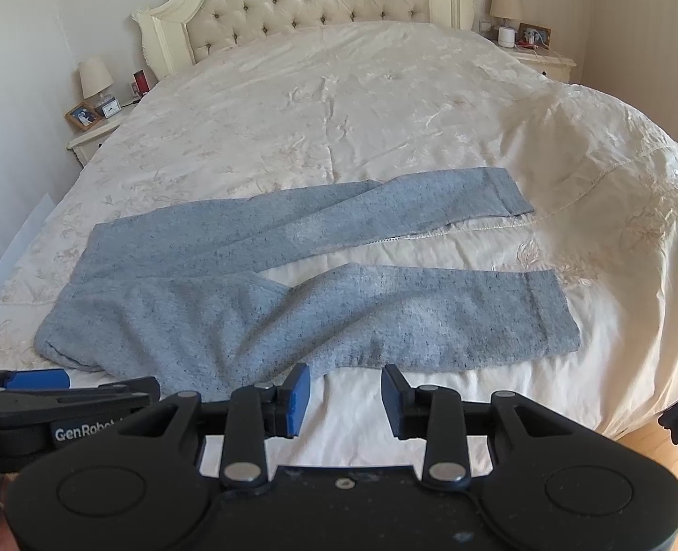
Q: I'd like the distance from the camera to pixel column 385, row 344. [mm] No need to be exact.
A: 373 mm
Q: how far away is pixel column 368, row 186 from the camera in this shot
[mm] No need to be exact.
A: 597 mm
Q: Given pixel column 150, row 278 and pixel column 255, row 406, return the one closer to the camera.
A: pixel column 255, row 406
